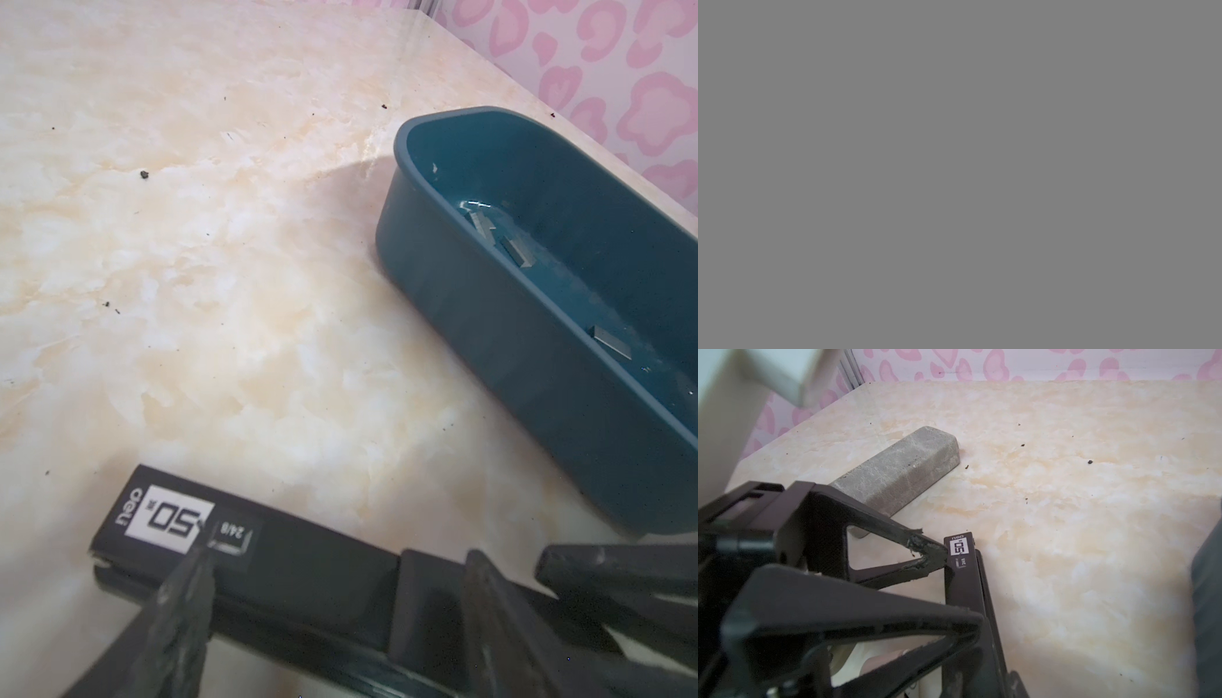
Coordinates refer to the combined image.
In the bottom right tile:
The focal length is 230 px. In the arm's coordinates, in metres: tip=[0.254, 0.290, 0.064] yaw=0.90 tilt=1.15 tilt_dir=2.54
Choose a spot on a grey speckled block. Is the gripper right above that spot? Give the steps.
Grey speckled block: at (901, 477)
Going straight down, the gripper lands at: (980, 685)
Error right in the image ≈ -0.091 m
Error up in the image ≈ 0.196 m
Image right, in the arm's axes = (cos(yaw), sin(yaw)) = (cos(0.90), sin(0.90)) = (0.622, 0.783)
Image up, in the arm's axes = (-sin(yaw), cos(yaw)) = (-0.783, 0.622)
Move = error right × image right + error up × image up = -0.091 × (0.622, 0.783) + 0.196 × (-0.783, 0.622) = (-0.210, 0.051) m
Target = tip + move = (0.254, 0.290) + (-0.210, 0.051) = (0.044, 0.341) m
Length of the move = √((-0.210)² + 0.051²) = 0.216 m
Lined up (within 0.02 m)? 0.216 ≥ 0.02, so no
